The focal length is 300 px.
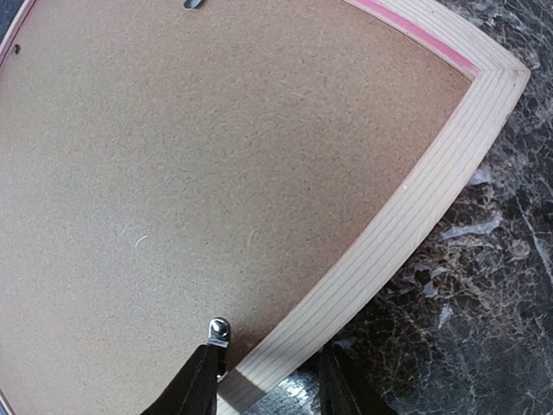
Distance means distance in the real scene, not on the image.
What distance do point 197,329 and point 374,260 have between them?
7.0 centimetres

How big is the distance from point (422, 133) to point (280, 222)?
55 millimetres

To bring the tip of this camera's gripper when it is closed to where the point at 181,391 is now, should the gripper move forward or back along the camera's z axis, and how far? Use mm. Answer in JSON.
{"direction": "back", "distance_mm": 29}

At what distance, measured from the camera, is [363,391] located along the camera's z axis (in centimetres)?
6.3

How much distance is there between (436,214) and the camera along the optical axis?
8.2 cm

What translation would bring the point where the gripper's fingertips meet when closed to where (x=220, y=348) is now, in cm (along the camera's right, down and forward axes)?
(-1.8, -0.1, 0.6)

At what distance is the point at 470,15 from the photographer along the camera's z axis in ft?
0.265

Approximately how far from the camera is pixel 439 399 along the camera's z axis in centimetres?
8.5

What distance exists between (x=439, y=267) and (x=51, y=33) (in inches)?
9.99

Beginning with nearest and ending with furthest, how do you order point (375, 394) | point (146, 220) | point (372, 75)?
point (375, 394)
point (372, 75)
point (146, 220)

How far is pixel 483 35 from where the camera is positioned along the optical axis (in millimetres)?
74

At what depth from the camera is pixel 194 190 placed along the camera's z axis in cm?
10.4

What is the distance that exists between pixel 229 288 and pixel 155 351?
0.048m

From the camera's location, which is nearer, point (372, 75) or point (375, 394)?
point (375, 394)

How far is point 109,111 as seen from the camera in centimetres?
11.7

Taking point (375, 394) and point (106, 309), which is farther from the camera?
point (106, 309)

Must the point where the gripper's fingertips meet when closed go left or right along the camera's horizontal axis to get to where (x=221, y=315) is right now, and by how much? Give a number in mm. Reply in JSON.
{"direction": "left", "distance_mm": 18}

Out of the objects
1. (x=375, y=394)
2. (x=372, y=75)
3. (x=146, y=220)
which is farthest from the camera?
(x=146, y=220)

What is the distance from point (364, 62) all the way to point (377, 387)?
0.118 metres

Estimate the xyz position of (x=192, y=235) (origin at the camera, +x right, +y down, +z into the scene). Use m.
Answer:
(-0.028, 0.010, 0.105)

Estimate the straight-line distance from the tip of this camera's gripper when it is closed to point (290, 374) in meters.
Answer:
0.017

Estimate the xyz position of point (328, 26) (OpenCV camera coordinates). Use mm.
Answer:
(22, -66, 92)

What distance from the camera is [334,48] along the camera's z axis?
0.092 m

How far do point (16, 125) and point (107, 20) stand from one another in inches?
3.90

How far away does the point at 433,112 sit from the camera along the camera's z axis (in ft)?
0.275

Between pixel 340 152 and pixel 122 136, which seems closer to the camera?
pixel 340 152

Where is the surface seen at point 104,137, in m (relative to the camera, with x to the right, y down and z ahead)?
(-0.074, -0.032, 0.117)
